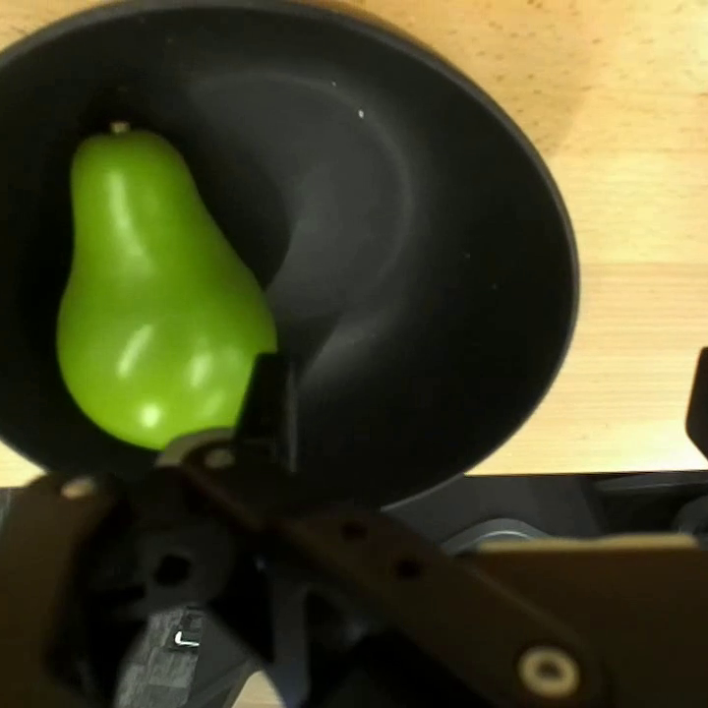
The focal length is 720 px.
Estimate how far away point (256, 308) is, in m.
0.208
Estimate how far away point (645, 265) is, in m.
0.233
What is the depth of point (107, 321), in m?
0.193
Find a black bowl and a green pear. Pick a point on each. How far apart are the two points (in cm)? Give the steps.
Black bowl: pixel (444, 257), depth ≈ 22.2 cm
Green pear: pixel (159, 296), depth ≈ 19.3 cm
Gap across the image ≈ 8.0 cm
Depth gap = 22.2 - 19.3 = 2.9 cm
Distance = √(gap across the image² + depth gap²) = √(8.0² + 2.9²) = 8.5 cm
